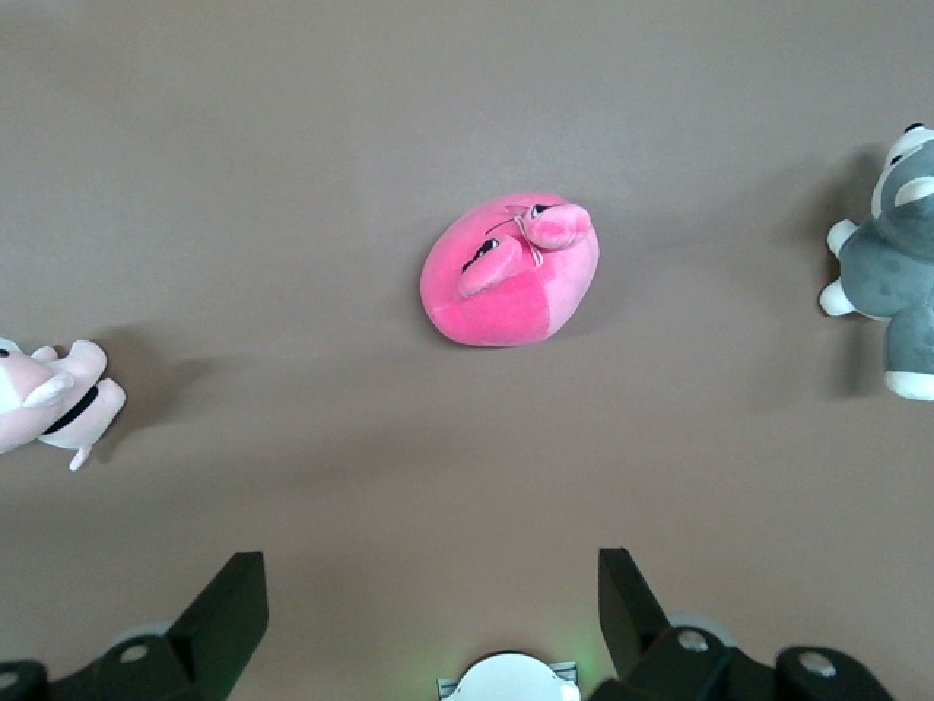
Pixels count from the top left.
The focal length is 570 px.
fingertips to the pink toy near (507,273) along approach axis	34.1 cm
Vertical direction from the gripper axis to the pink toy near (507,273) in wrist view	up
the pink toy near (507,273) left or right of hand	right
